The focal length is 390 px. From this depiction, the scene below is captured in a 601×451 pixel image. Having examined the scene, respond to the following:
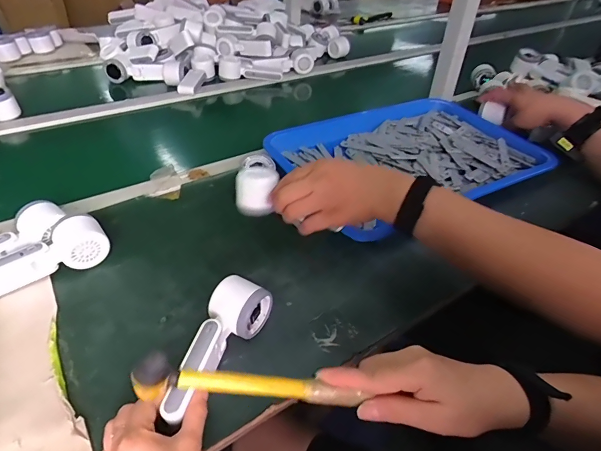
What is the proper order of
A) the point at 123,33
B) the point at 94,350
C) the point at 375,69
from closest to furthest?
the point at 94,350 → the point at 123,33 → the point at 375,69

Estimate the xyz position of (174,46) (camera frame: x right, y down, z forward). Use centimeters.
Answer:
(-34.5, -48.8, 106.0)

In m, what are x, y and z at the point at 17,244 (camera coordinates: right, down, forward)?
(-0.363, 0.025, 0.498)

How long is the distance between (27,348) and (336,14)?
5.761ft

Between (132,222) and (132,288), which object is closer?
(132,288)

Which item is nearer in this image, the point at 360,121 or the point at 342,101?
the point at 360,121

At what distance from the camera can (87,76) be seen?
2303 mm

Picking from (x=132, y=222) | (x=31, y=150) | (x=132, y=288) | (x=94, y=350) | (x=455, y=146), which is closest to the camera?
(x=94, y=350)

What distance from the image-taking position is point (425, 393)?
0.292 m

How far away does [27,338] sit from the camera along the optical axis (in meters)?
0.431

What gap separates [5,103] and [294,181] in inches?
28.41

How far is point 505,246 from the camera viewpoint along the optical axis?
436 mm

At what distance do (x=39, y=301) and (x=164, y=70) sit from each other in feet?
2.295

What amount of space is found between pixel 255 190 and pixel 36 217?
0.291 metres

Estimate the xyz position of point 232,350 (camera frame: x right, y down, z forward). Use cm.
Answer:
(-7.6, 14.1, 43.6)

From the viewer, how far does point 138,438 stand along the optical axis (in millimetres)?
310

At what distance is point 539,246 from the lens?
0.422 m

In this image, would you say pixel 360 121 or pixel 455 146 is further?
pixel 360 121

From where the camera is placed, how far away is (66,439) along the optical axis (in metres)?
0.356

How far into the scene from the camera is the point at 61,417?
372mm

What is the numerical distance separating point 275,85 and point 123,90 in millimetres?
398

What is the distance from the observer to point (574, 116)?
2.615 ft
